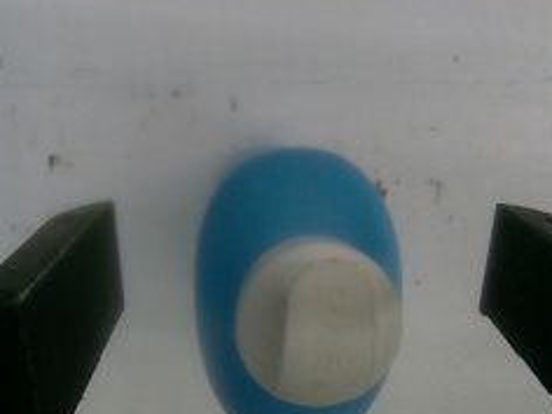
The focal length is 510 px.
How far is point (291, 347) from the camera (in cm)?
9.1
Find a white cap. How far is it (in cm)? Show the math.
Pixel: (319, 300)
Endpoints: (237, 322), (401, 322)
Apparent size = 401 − 237 = 164 px
Physical size ≈ 3.1 cm
Depth = focal length × physical size ÷ apparent size = 510 × 3.1 ÷ 164 = 9.6 cm
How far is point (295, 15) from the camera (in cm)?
27.2
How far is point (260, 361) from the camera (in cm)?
9.6
